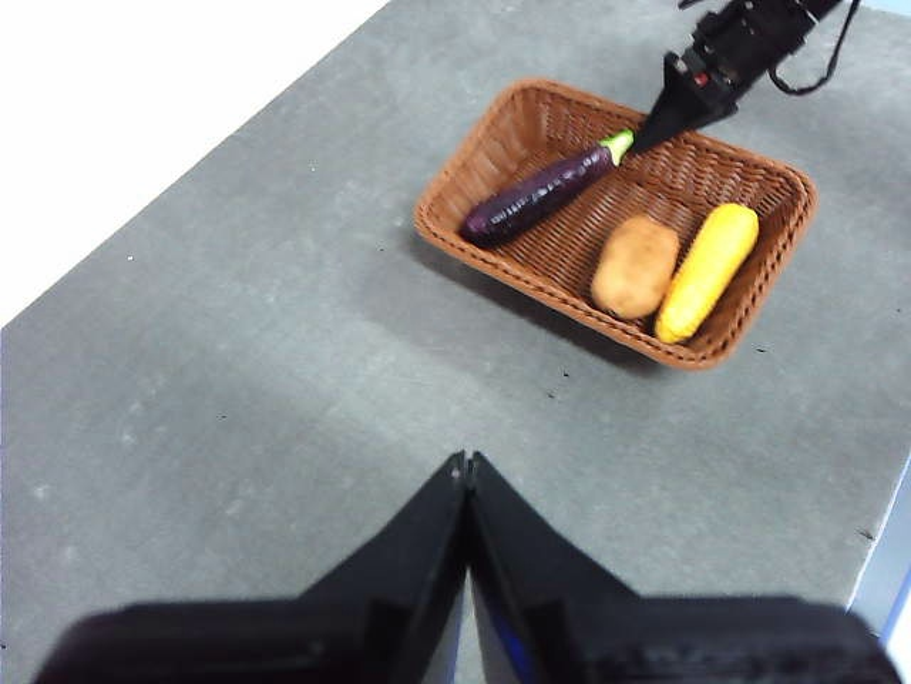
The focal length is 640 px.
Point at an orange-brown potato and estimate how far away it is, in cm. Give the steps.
Position in the image: (635, 267)
Edge pixels: (599, 254), (669, 280)
Size in pixels = sqrt((669 - 599)^2 + (280 - 254)^2) = 75 px
True size: about 6.2 cm
Distance = focal length * true size / size in pixels = 640 * 6.2 / 75 = 52.9 cm
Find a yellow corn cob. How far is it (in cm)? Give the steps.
Position in the image: (706, 270)
Edge pixels: (681, 260), (725, 287)
Size in pixels = sqrt((725 - 681)^2 + (287 - 260)^2) = 52 px
True size: about 4.1 cm
Distance = focal length * true size / size in pixels = 640 * 4.1 / 52 = 50.5 cm
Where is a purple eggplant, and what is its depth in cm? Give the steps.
Position in the image: (541, 195)
Edge pixels: (538, 170), (562, 207)
Size in pixels = sqrt((562 - 538)^2 + (207 - 170)^2) = 44 px
True size: about 4.0 cm
Distance = focal length * true size / size in pixels = 640 * 4.0 / 44 = 58.2 cm
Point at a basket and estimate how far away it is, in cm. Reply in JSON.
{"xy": [503, 131], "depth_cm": 63.9}
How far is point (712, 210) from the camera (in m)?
0.59
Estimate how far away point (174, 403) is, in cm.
60.5
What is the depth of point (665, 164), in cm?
59.6
